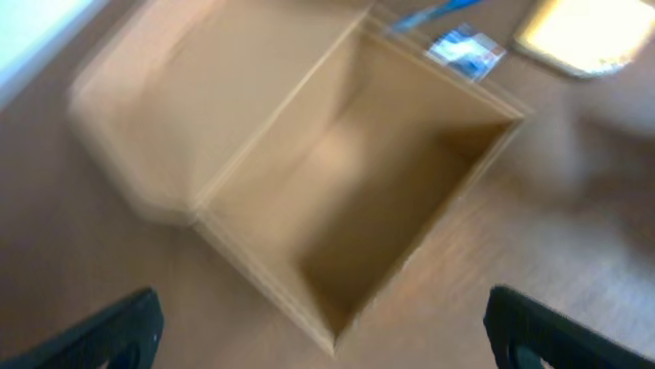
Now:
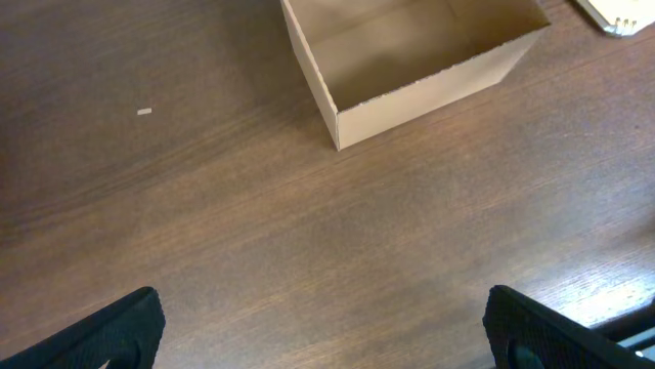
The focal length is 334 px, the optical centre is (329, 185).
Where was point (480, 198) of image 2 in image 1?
hidden
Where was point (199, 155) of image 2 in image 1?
out of view
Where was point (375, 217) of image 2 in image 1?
out of view
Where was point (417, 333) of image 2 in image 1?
out of view
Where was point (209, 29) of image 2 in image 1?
[145, 226]
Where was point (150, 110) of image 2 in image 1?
hidden
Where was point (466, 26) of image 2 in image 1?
[422, 126]
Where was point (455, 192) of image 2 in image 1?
[484, 329]
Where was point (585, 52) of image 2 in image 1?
[567, 109]
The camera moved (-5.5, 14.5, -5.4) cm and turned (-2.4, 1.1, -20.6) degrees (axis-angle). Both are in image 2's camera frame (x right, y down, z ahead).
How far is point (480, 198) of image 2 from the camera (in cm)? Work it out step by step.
Match in image 1: hidden, so can't triangulate
Estimated depth: about 34.7 cm
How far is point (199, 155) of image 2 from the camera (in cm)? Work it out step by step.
Match in image 1: out of view, so can't triangulate
Estimated depth: about 37.1 cm
